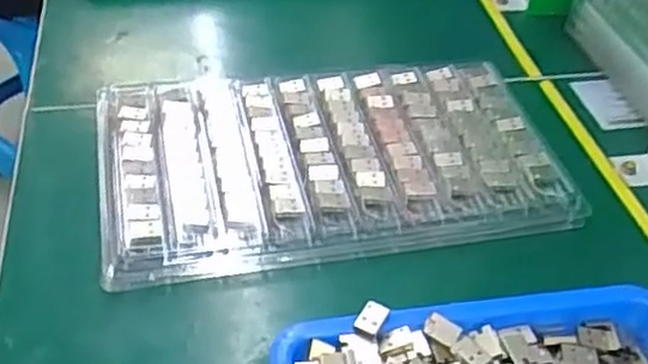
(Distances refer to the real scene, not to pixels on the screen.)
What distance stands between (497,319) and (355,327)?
0.076 meters

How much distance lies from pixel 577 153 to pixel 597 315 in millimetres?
160

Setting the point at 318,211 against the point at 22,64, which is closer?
the point at 318,211

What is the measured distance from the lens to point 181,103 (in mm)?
503

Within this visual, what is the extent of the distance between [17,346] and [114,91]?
191mm

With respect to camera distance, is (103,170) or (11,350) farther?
(103,170)

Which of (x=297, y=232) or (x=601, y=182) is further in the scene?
(x=601, y=182)

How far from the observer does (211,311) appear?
413mm

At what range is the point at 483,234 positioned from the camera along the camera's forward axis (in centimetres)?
46.1

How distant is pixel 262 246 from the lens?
429mm

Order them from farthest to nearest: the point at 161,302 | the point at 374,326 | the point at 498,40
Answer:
the point at 498,40, the point at 161,302, the point at 374,326

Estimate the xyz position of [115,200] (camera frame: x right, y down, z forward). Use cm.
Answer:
(-12.4, 1.1, 44.1)

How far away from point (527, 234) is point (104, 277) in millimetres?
256

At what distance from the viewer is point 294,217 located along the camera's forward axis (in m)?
0.445

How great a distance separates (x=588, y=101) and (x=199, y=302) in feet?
1.129

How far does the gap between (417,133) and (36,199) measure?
9.82 inches

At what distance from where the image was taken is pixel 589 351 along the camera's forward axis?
1.253ft

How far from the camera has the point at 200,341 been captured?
395 millimetres

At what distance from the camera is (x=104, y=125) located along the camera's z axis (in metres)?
0.496

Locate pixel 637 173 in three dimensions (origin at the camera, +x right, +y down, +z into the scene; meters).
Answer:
(0.217, -0.006, 0.512)

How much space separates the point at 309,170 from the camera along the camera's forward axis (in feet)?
1.545

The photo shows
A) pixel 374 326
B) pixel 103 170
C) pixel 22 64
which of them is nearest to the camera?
pixel 374 326

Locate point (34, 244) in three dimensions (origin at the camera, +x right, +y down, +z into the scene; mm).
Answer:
(-171, 37, 440)
